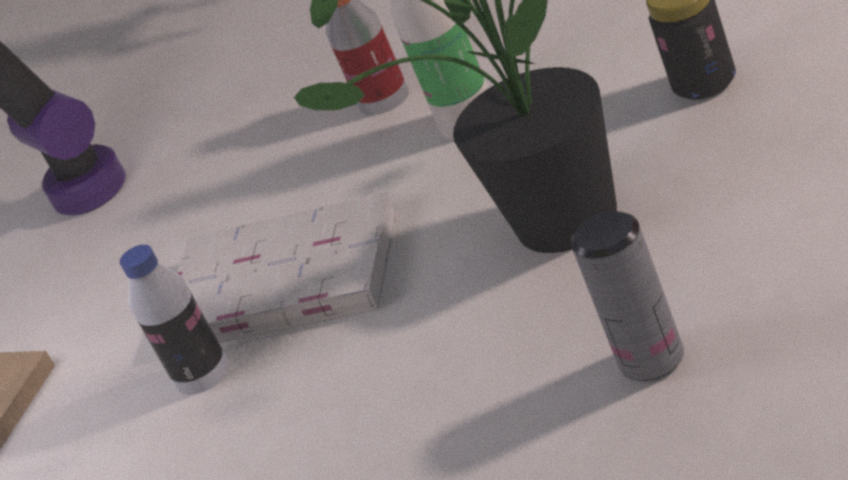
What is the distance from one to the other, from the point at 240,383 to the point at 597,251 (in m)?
0.402

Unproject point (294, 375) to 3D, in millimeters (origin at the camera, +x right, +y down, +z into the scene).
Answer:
(-111, 117, 1610)

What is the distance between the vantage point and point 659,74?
1.779 metres

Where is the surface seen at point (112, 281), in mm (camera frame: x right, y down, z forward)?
(-305, 41, 1832)

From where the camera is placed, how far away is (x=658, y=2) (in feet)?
5.508

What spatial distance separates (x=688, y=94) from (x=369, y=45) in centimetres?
33.5

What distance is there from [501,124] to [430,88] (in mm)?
214

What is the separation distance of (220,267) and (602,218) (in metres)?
0.469

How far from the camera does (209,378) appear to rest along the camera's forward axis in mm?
1632

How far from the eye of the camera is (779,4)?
1801 millimetres

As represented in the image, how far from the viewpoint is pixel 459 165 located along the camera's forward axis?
5.829 ft

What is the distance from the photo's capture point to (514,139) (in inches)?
61.30

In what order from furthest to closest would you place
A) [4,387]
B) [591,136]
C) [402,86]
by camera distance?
[402,86]
[4,387]
[591,136]

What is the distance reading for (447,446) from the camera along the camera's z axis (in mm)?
1468

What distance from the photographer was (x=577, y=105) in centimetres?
156.4

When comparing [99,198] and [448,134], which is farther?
[99,198]

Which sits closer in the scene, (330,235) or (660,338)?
(660,338)
